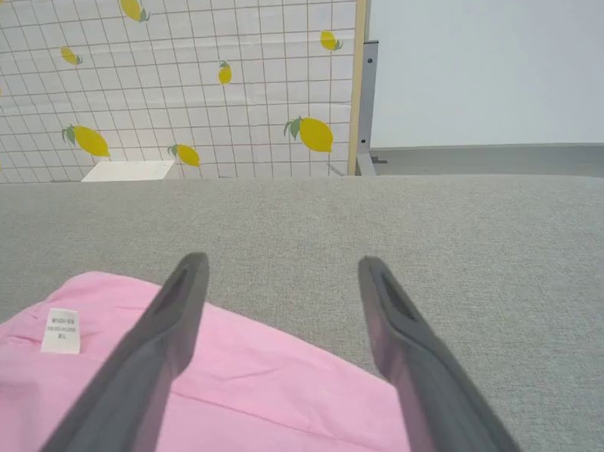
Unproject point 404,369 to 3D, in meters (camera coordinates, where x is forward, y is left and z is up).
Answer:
(0.078, -0.020, -0.029)

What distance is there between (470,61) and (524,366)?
0.849 metres

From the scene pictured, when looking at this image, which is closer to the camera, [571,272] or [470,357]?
[470,357]

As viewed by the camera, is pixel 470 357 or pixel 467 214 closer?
pixel 470 357

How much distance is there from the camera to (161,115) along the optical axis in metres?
0.834

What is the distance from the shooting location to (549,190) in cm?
39.6

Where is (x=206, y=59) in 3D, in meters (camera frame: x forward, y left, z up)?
(0.759, 0.195, 0.339)

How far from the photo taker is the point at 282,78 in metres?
0.778

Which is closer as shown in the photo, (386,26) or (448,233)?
(448,233)

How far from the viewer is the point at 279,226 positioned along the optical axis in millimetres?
353

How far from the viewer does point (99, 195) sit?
0.408 meters

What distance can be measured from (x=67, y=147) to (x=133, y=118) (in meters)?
0.205

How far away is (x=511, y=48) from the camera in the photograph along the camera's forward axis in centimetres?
88.8

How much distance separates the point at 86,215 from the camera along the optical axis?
0.373 m

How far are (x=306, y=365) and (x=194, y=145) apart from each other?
0.748m

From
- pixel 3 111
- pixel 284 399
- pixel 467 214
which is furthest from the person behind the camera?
pixel 3 111

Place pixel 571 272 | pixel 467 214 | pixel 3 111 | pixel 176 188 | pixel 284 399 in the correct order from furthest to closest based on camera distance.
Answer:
1. pixel 3 111
2. pixel 176 188
3. pixel 467 214
4. pixel 571 272
5. pixel 284 399

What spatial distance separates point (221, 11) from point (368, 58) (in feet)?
1.057

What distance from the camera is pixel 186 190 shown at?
16.51 inches

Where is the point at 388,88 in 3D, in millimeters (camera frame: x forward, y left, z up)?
(947, -208, 335)

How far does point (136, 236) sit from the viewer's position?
34.1cm

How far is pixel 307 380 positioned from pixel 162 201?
0.861ft

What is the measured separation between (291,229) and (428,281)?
12.4 cm
